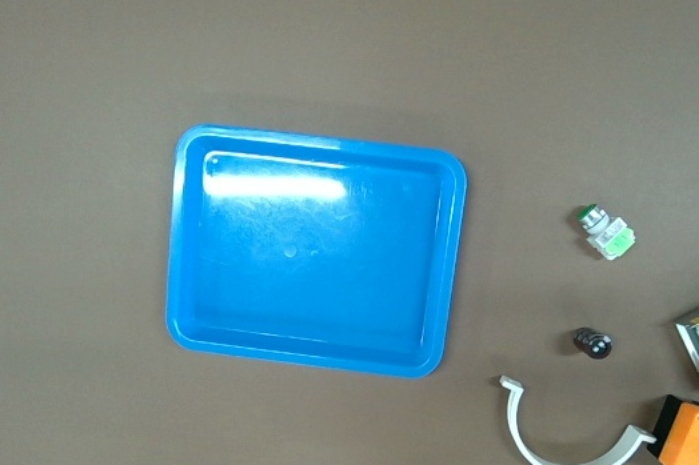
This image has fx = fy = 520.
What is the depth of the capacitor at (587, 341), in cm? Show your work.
True size ≈ 4.2 cm
Opposite edges: (574, 336), (610, 350)
Apparent size = √((610 − 574)² + (350 − 336)²) = 39 px
Distance from the camera = focal length × true size / apparent size = 520 × 4.2 / 39 = 56.0 cm
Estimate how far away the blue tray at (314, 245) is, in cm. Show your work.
True size ≈ 33.3 cm
Opposite edges: (171, 234), (454, 266)
Apparent size = √((454 − 171)² + (266 − 234)²) = 285 px
Distance from the camera = focal length × true size / apparent size = 520 × 33.3 / 285 = 60.8 cm
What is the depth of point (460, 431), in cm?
65.0
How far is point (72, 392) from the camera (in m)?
0.665
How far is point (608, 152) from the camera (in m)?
0.591
